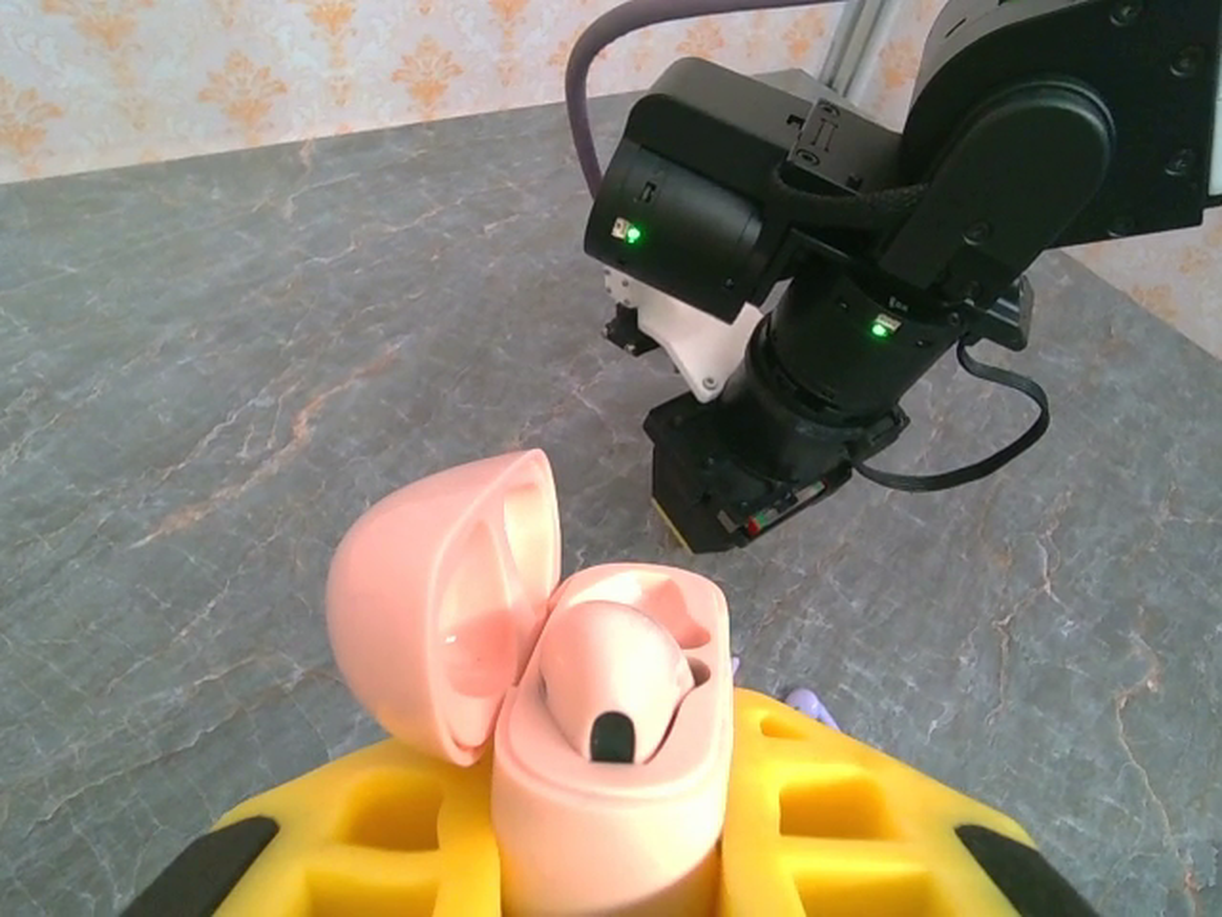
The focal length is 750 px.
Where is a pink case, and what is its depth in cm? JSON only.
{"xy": [447, 597], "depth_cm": 6.8}
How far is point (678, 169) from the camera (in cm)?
23.5
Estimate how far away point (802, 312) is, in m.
0.252
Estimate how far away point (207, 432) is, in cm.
39.1
